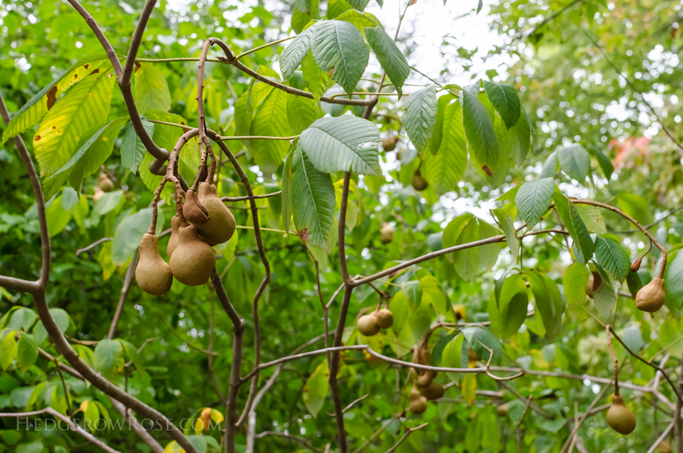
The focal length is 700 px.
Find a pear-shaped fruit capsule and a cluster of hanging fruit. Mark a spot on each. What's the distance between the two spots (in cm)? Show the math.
Pear-shaped fruit capsule: at (216, 217), depth ≈ 64.2 cm
Cluster of hanging fruit: at (187, 243), depth ≈ 62.6 cm
Difference in the image plane ≈ 3.4 cm
Depth difference = 64.2 − 62.6 = 1.6 cm
Distance = √(difference in the image plane² + depth difference²) = √(3.4² + 1.6²) = 3.8 cm
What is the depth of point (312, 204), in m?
0.708
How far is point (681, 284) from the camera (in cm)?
92.3
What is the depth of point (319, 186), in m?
0.713
